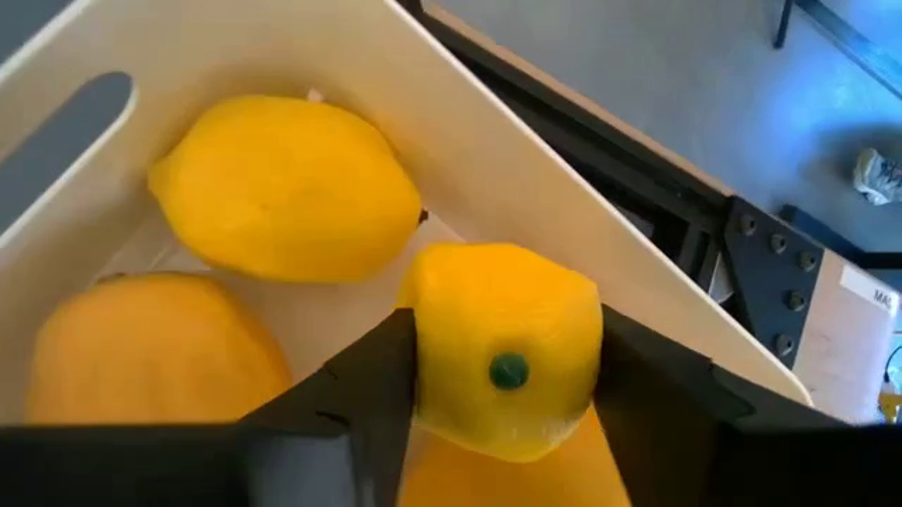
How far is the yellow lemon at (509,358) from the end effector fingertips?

Roughly 2.4 centimeters

